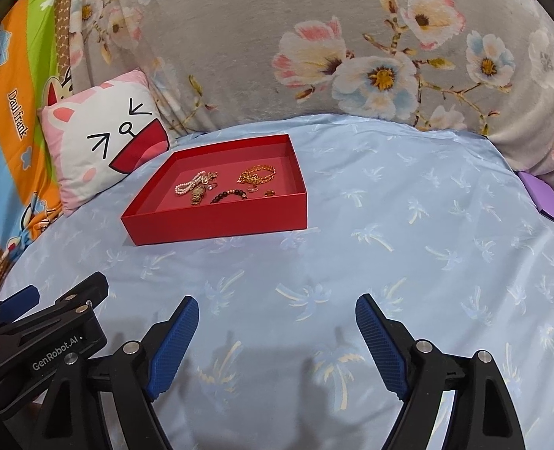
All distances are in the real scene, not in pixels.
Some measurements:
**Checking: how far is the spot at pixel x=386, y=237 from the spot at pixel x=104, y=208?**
522 mm

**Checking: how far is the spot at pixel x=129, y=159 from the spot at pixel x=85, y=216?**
182 mm

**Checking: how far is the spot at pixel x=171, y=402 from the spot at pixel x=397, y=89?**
692 mm

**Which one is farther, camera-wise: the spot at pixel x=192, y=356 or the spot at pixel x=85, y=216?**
the spot at pixel x=85, y=216

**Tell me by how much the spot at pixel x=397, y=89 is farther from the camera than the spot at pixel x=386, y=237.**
199 mm

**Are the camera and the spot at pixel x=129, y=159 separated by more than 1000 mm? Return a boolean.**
false

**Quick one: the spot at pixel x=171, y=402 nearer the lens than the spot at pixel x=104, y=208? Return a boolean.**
true

